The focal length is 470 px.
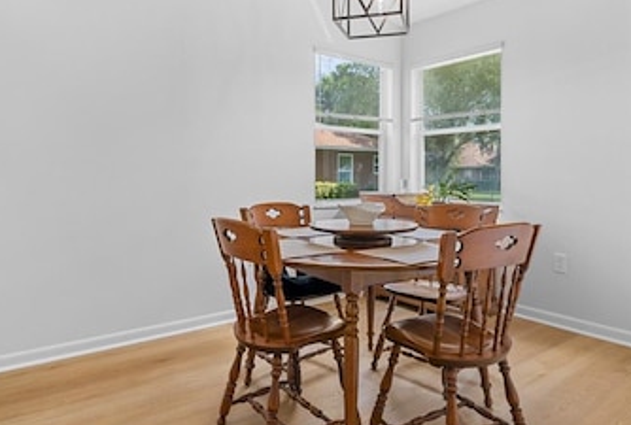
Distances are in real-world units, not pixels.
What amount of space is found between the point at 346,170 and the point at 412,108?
898mm

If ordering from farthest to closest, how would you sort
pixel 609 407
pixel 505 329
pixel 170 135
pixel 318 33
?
pixel 318 33, pixel 170 135, pixel 609 407, pixel 505 329

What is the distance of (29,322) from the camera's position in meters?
2.67

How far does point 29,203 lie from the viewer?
2634 millimetres

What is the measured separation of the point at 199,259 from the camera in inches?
128

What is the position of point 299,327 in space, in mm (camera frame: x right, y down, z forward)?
(-54, 439, 1859)

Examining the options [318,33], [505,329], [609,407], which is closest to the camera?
[505,329]

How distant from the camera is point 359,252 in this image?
1.80 meters

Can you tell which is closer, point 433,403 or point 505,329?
point 505,329

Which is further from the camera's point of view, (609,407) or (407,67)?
(407,67)

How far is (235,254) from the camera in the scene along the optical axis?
68.0 inches

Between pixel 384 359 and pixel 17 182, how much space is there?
2.23m

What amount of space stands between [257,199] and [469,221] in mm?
1582

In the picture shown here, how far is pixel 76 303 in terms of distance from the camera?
2.81m

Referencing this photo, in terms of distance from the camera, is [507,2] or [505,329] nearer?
[505,329]

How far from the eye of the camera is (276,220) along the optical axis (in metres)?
2.78

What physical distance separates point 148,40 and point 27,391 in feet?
6.67

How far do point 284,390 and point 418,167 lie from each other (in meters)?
2.87

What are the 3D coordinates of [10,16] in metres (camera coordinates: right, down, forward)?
(-1.59, -1.04, 2.52)

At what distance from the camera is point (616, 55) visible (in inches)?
113

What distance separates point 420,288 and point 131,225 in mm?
1777

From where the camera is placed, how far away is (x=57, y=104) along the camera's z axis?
8.78 ft

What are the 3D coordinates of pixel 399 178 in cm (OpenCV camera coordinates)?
(83, -34, 454)
